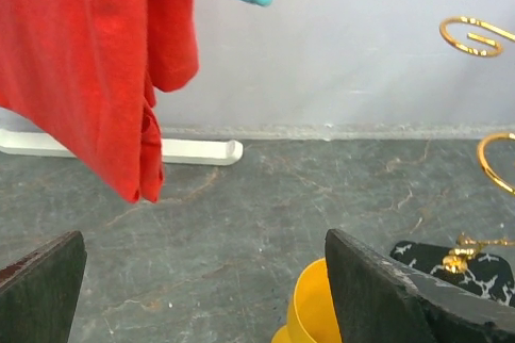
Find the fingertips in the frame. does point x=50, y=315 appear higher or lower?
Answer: lower
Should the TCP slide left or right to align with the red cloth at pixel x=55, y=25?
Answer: left
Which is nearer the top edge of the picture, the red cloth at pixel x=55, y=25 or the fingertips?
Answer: the red cloth at pixel x=55, y=25
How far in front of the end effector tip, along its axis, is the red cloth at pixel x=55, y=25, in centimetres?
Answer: approximately 17.8 cm
